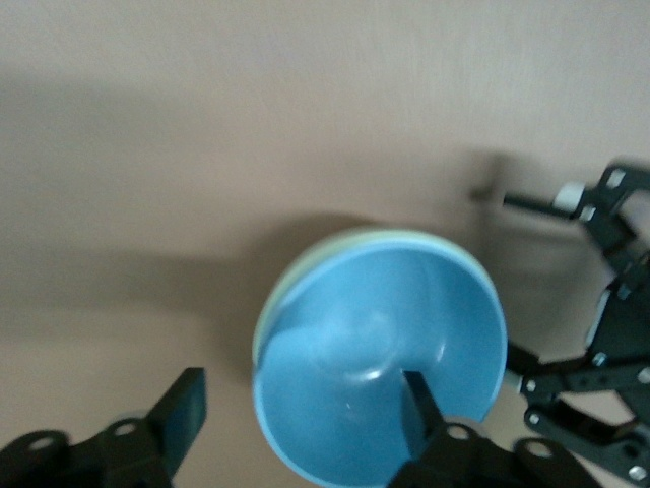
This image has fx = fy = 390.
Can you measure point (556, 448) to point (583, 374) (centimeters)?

9.4 centimeters

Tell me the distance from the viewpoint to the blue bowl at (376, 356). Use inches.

9.3 inches

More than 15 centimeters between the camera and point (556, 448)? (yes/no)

No

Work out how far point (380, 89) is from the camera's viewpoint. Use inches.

8.1 inches

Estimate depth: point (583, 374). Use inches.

6.9 inches

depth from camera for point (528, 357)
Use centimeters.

20.3 centimeters

